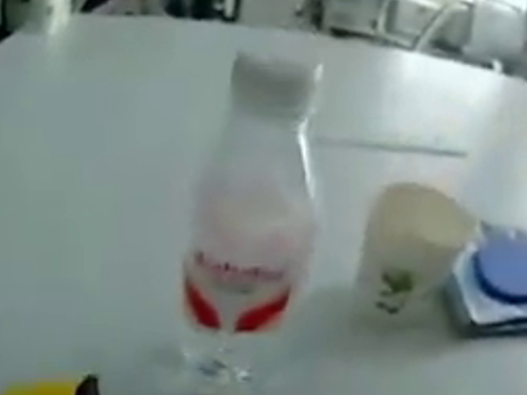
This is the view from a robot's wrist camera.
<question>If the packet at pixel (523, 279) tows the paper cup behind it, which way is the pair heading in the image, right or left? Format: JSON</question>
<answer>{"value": "right"}</answer>
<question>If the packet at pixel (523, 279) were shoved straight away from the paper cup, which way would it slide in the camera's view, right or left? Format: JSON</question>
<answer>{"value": "right"}</answer>
